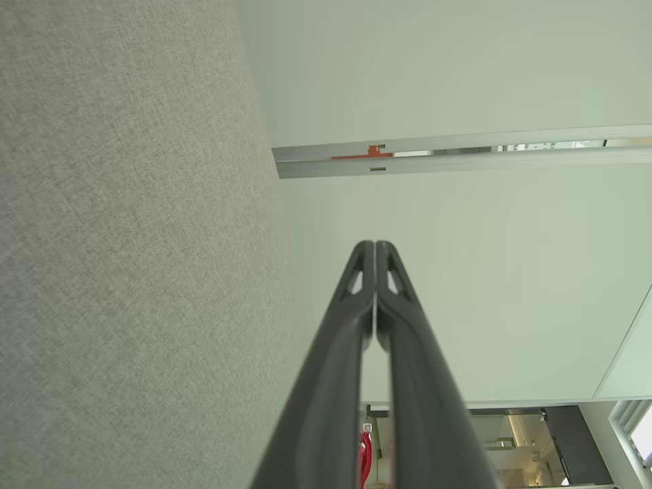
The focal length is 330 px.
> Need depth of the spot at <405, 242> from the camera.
82.6 centimetres
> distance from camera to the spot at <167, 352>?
21.9 centimetres
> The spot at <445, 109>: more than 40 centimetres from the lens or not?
Yep
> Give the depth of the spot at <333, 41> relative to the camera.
60.3 centimetres
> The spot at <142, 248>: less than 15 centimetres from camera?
Nope
